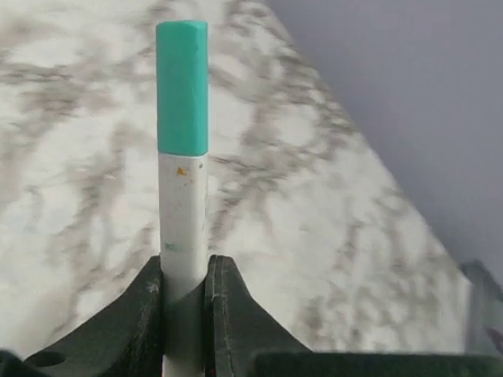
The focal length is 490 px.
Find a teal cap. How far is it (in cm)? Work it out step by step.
Location: (182, 90)
Endpoints: (182, 21), (182, 156)
Span in the image = 156 - 21 = 135 px
True span ≈ 2.9 cm
Depth = focal length · true span / span in the image = 490 · 2.9 / 135 = 10.5 cm
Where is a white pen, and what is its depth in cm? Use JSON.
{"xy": [182, 224], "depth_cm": 11.8}
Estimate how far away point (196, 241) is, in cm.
12.0
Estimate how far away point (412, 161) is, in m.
0.680
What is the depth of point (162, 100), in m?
0.109
